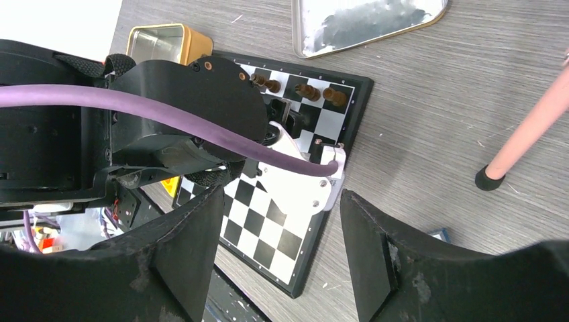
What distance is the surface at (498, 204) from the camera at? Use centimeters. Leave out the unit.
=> 26.4
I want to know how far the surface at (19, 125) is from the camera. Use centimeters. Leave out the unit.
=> 13.6
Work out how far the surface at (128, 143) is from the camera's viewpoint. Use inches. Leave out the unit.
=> 5.5
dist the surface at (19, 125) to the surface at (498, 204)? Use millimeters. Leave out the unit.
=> 351
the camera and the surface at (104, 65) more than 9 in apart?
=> no
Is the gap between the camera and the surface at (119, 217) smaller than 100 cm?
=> yes
